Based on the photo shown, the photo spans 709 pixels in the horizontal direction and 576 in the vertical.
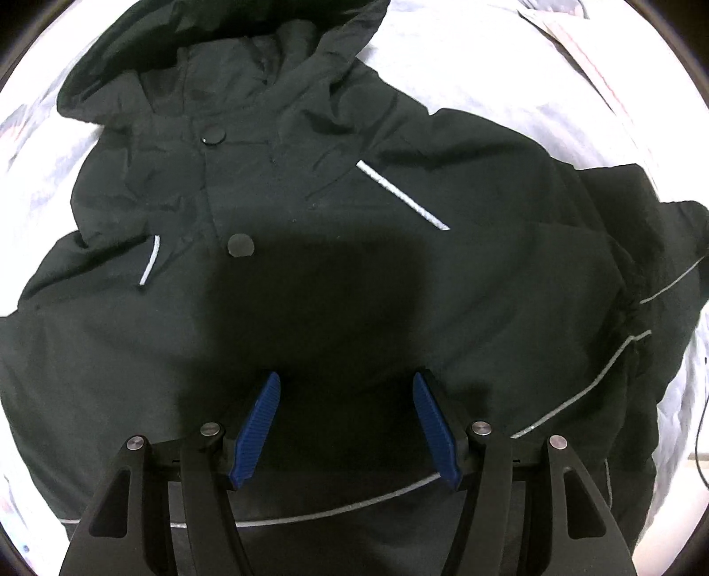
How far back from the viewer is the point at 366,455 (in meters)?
0.105

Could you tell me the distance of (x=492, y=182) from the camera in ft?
0.447

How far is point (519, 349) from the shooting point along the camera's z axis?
0.115 m

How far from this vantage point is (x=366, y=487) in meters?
0.101

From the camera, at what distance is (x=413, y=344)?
114 millimetres

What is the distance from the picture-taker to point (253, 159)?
0.409 feet

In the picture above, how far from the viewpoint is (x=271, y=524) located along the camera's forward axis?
9.4cm

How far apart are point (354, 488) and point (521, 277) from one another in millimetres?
133

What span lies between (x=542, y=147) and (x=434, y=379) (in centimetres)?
19.6

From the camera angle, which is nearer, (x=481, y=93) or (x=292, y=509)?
(x=292, y=509)

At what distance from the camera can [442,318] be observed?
11.6cm

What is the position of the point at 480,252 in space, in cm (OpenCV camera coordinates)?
(6.6, -2.4, 12.4)

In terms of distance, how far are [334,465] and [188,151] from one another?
0.181m

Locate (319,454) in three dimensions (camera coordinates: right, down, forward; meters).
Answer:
(-0.013, 0.067, 0.104)

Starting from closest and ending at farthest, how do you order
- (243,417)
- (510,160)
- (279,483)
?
(243,417)
(279,483)
(510,160)

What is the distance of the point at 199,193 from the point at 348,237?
3.26 inches

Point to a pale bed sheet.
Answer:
[465,67]

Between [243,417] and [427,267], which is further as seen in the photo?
[427,267]
